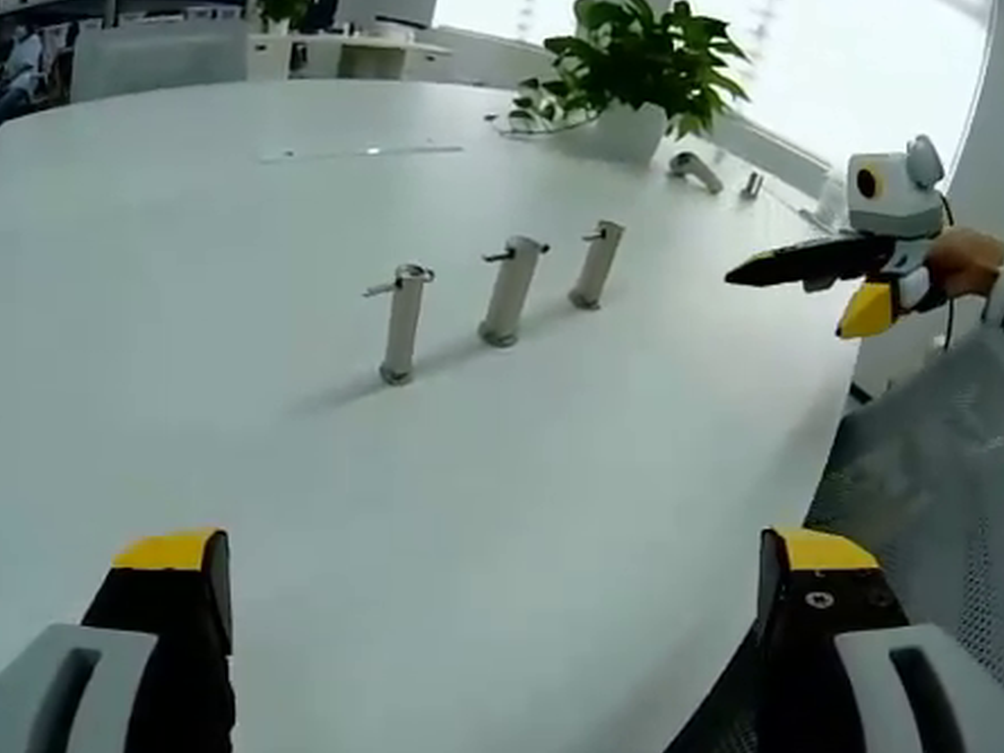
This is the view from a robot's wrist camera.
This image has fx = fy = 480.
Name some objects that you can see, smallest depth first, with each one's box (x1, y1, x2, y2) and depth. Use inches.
- silver metal cylinder: [364, 265, 434, 384]; 8.4 in
- silver metal cylinder: [479, 237, 549, 348]; 10.3 in
- silver metal cylinder: [570, 219, 624, 310]; 13.1 in
- silver metal cylinder: [669, 152, 724, 194]; 35.5 in
- white desk: [249, 34, 450, 81]; 127.7 in

